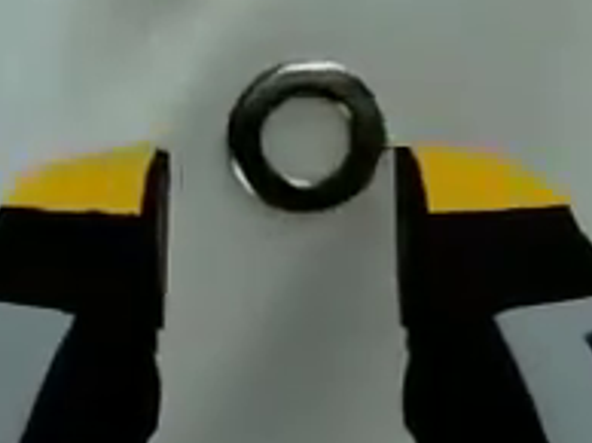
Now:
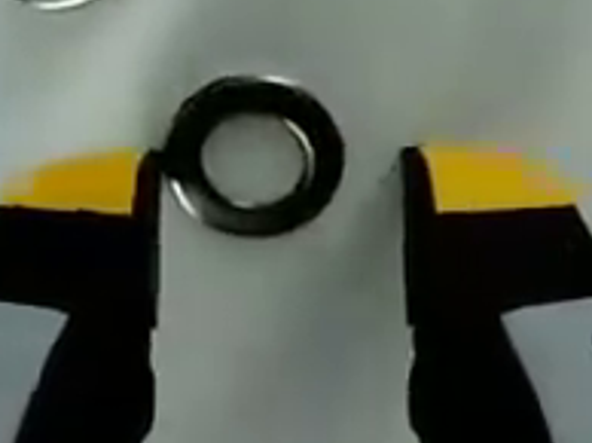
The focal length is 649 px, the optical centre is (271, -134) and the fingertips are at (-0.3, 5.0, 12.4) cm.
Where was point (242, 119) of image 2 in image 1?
[301, 99]
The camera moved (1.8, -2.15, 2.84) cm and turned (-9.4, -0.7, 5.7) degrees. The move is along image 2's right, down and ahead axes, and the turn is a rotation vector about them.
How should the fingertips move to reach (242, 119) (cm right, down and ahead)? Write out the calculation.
Same point in image 1: (301, 99)
Lens distortion: large, but it mostly cancels out here
Corrected for the turn = (301, 99) rotated by (9.4, 0.7, -5.7) degrees = (324, -19)
Shift in y = -19 − 119 = -138 px
Pixels from centre = -19 − (-134) = 115 px
Depth = (focal length × move down − pixels from centre × move ahead) ÷ shift = (649 × (-2.15) − 115 × 2.84) ÷ (-138) = (-1395.35 − 326.6) ÷ (-138) = -1721.95 ÷ (-138) = 12.5 cm
Right of the camera ≈ -0.6 cm
Down from the camera ≈ 5.1 cm
Offset = (right, down, depth) − fingertips = (-0.6, 5.1, 12.5) − (-0.3, 5.0, 12.4) = (-0.3, 0.1, 0.1) cm
Is that point where the fingertips would close? yes
